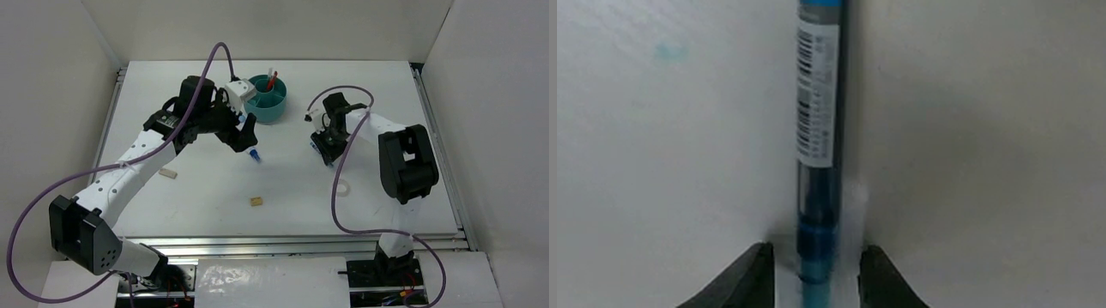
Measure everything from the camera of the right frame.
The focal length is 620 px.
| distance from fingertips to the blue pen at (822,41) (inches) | 2.3 |
